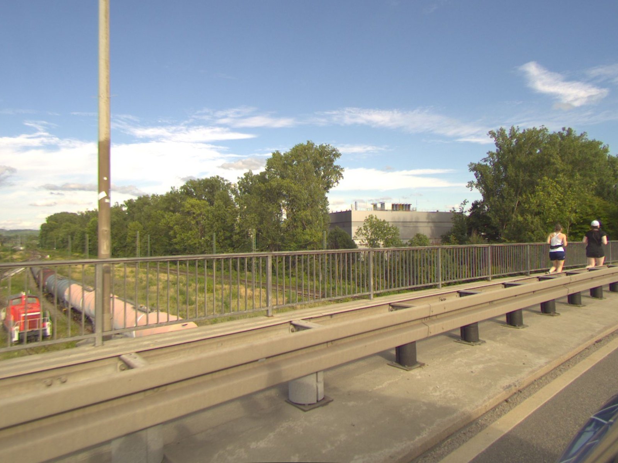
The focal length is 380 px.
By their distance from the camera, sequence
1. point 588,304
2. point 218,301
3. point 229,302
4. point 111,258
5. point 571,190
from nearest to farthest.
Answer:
point 111,258
point 588,304
point 229,302
point 218,301
point 571,190

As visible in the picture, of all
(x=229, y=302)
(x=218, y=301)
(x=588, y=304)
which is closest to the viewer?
(x=588, y=304)

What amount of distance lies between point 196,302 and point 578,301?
180 feet

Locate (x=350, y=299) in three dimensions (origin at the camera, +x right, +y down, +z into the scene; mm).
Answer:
(5924, 9513, 55720)

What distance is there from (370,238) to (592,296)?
6622 centimetres

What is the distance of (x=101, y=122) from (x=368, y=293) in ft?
212

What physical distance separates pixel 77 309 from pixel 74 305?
1.34m

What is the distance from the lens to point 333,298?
57489 mm

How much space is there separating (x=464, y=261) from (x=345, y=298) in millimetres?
46159

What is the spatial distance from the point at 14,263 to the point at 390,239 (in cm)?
6972

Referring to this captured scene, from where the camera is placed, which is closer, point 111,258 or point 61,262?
point 61,262

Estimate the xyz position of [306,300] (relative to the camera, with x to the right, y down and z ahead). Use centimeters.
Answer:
(-42, 902, 5191)

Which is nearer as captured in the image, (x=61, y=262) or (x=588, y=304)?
(x=61, y=262)

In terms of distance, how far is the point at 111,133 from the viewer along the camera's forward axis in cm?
476

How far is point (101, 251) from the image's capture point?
4.60m

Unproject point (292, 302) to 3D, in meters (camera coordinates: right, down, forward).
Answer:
(-2.18, 9.05, 50.48)

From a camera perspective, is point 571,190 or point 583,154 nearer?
point 571,190

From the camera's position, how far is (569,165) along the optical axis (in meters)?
78.8

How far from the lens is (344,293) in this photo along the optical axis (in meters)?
69.8

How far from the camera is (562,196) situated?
66.8 m

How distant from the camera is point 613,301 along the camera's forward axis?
7677mm

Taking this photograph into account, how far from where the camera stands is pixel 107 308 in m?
35.2

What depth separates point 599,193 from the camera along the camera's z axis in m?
74.8
